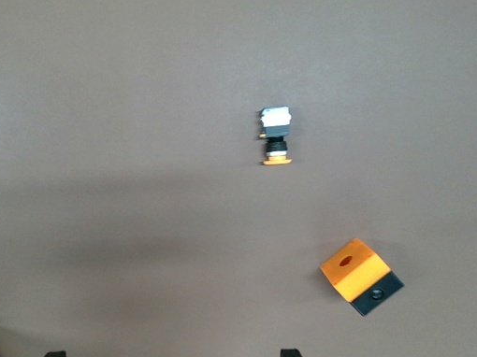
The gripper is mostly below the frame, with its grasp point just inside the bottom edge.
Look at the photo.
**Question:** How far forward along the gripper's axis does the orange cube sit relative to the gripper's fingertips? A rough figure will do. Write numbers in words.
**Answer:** thirty-two centimetres

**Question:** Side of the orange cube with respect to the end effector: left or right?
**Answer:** right

